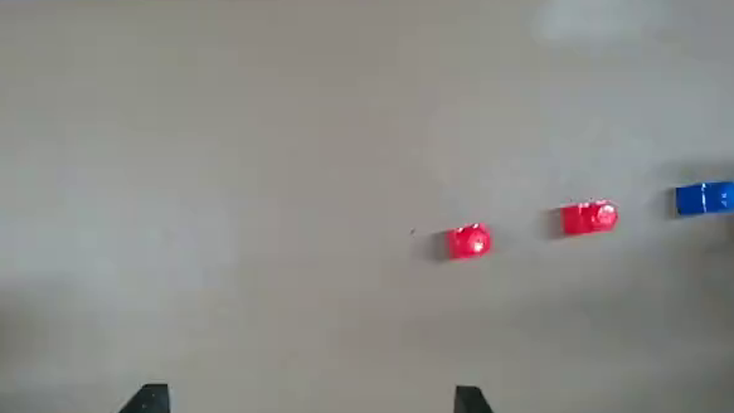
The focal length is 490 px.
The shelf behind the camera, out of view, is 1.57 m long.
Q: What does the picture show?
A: Two small red objects and a blue one lie in a slanting row on a plain greyish surface, with two dark gripper tips at the bottom edge.
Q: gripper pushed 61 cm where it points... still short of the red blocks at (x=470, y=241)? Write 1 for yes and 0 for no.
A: 0
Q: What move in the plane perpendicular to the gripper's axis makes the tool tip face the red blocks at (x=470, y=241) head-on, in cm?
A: 12.8 cm right, 0.4 cm up
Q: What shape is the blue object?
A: Roughly rectangular
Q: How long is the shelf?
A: The shelf is 1.57 m long.
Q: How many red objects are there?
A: There are two red objects.
